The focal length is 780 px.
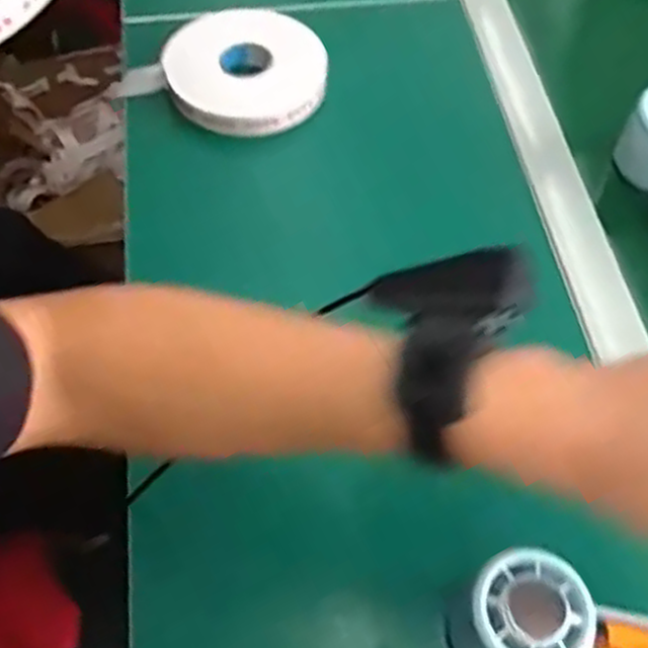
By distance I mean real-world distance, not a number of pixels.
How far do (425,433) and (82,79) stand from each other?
3.853 feet

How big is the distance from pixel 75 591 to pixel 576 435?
0.978 metres

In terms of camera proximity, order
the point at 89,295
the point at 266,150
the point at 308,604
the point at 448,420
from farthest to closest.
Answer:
the point at 266,150 > the point at 308,604 > the point at 89,295 > the point at 448,420

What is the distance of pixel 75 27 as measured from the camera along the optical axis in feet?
5.684

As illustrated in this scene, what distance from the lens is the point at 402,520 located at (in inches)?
16.72

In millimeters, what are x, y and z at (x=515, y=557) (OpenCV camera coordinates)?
(92, 112, 373)

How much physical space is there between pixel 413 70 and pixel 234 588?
543 mm

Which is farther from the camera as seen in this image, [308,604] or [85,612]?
[85,612]

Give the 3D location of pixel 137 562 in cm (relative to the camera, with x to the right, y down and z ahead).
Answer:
(-10.2, 13.0, 42.4)

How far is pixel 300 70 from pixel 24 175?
845 mm

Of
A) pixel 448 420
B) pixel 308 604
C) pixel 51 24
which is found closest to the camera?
pixel 448 420

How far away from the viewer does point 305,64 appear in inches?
24.86

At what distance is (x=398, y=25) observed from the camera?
0.730m

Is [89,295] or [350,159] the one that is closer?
[89,295]

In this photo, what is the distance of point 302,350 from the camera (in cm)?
33.0

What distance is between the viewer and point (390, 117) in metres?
0.811

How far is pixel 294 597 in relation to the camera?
419 mm

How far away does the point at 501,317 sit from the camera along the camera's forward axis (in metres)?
0.325

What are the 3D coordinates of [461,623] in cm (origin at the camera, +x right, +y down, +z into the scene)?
(7.2, 15.7, 40.4)

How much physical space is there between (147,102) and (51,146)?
743mm

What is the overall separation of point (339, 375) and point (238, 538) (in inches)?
5.97

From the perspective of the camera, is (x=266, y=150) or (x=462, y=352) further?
(x=266, y=150)

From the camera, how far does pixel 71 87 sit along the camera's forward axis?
4.328ft
